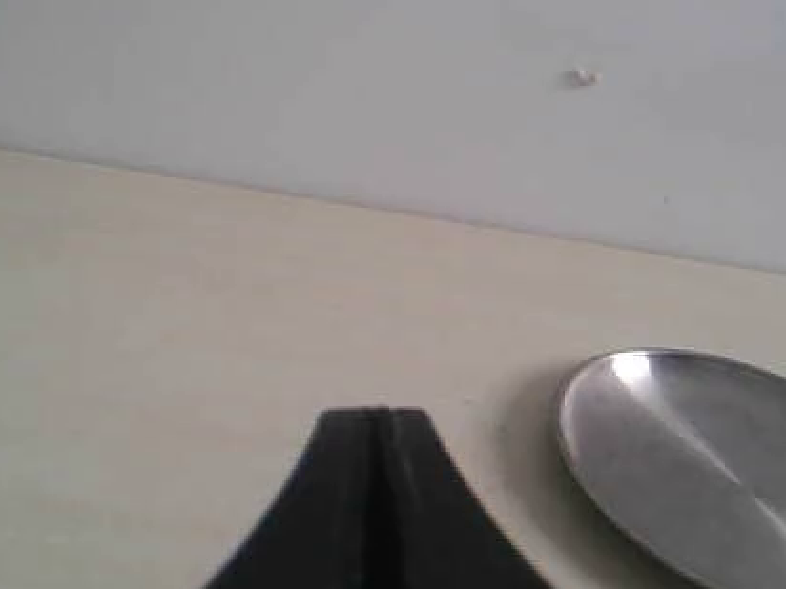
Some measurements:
For the arm to point straight at the plate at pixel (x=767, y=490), its up/down shift in the gripper's own frame is 219 millimetres down.
The forward offset of the plate from the gripper's fingertips along the approach axis is 297 millimetres.
To be in line with the plate, the fingertips should slide 197 millimetres to the right.
